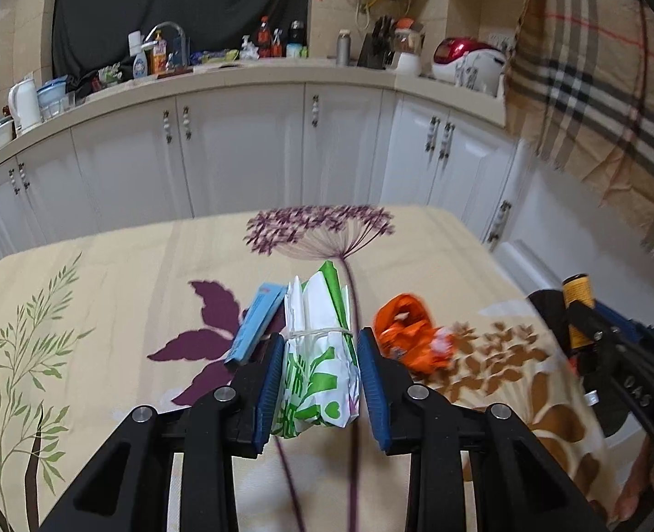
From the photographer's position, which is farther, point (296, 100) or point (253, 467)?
point (296, 100)

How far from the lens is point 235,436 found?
0.201ft

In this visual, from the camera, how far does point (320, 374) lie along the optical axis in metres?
0.103

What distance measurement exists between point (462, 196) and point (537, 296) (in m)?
0.451

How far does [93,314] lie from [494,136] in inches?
32.53

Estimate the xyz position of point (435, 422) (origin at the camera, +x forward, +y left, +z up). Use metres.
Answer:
(0.061, -0.029, -0.041)

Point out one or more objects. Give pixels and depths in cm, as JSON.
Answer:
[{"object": "green-and-white packet", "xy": [317, 375], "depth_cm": 10.2}, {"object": "light-blue box", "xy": [255, 325], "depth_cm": 19.0}, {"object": "floral tablecloth", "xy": [111, 284], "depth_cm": 22.1}, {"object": "crumpled orange bag", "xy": [408, 334], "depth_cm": 17.0}, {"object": "cluttered counter", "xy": [225, 73], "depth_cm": 69.7}]

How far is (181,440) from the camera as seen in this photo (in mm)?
60

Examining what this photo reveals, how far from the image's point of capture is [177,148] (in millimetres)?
820

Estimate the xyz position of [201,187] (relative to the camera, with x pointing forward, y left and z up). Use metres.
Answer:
(0.950, 0.469, 0.296)

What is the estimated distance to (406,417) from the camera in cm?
6.9

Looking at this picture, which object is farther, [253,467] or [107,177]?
[107,177]

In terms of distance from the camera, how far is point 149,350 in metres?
0.175

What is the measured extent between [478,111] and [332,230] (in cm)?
57.5

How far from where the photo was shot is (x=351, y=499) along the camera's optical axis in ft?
0.380

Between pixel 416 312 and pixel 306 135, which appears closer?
pixel 416 312

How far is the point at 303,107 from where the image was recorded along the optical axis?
0.875 metres

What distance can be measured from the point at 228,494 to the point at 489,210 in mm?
767
